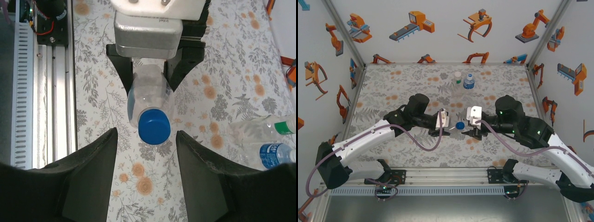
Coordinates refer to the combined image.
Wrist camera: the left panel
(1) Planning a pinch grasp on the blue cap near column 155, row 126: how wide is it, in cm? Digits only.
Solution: 2.9
